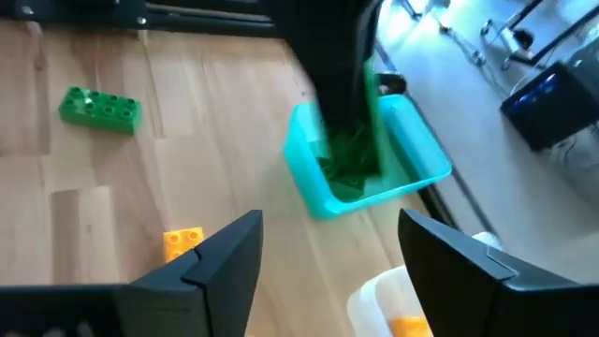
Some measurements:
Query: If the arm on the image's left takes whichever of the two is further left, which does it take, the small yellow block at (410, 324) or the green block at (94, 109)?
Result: The green block
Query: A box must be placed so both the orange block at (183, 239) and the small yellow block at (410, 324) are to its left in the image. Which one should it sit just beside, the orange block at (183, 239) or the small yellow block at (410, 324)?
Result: The small yellow block
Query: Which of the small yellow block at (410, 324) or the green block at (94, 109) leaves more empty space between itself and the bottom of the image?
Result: The green block
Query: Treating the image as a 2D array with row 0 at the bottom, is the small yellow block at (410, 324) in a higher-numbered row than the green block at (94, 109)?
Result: No
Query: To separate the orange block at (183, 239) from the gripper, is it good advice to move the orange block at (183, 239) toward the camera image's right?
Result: No
